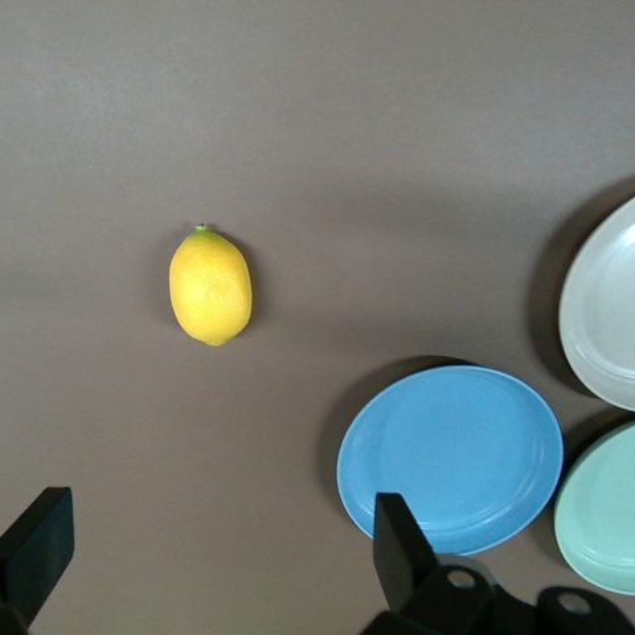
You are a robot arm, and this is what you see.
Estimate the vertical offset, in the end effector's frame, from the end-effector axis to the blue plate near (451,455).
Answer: down by 8.6 centimeters
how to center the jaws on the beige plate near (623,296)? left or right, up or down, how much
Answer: right by 31.1 centimeters / up by 6.1 centimeters
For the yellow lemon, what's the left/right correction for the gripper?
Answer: left by 2.4 centimeters
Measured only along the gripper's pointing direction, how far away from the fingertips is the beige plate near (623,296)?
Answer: 25.9 centimeters
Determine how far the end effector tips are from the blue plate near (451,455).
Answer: 36.5 centimeters
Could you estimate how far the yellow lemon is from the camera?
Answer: 37.3 centimeters
